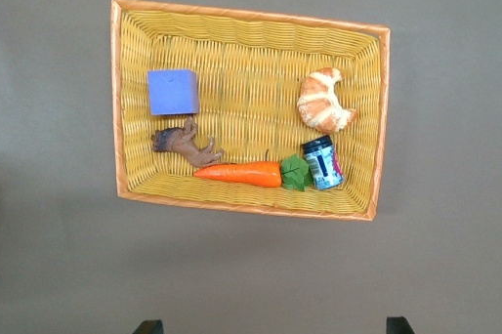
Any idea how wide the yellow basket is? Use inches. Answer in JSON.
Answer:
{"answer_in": 15.5}
